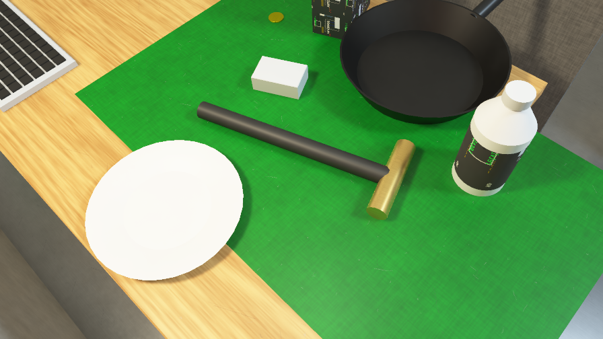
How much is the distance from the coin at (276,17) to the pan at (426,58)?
~25.9 cm
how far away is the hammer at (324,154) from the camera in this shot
~59.9 cm
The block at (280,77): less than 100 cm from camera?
yep
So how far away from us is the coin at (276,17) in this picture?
~77.9 cm
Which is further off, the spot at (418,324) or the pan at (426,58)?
the pan at (426,58)
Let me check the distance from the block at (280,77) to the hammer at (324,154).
~14.7 cm
